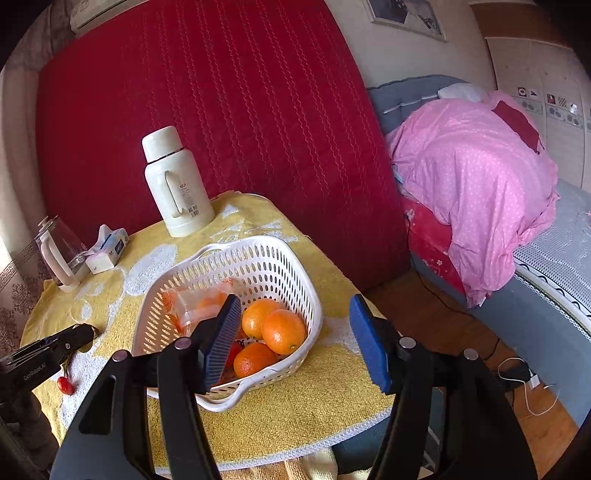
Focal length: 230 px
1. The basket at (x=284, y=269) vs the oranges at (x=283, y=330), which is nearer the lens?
the oranges
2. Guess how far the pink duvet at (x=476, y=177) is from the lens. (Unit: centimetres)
62.5 cm
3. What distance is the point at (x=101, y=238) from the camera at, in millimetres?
458 mm
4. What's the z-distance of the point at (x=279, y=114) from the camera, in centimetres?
84.9 cm
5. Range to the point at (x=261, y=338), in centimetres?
20.0 cm
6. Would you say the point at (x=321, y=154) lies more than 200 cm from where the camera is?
no
